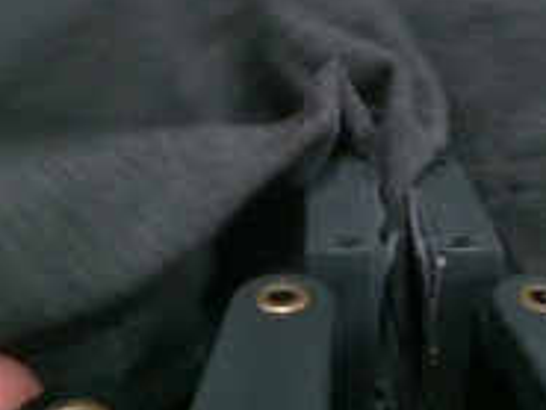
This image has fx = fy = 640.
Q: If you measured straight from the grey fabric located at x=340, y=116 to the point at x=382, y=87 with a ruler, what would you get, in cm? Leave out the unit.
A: 1.7
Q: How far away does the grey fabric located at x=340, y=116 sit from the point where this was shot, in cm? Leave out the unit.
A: 11.4
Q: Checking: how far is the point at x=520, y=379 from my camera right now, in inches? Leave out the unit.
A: 2.6
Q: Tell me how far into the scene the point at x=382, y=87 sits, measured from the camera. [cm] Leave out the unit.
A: 12.5
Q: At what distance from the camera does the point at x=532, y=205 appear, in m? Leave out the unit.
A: 0.122
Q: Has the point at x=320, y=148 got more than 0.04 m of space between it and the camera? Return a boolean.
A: true
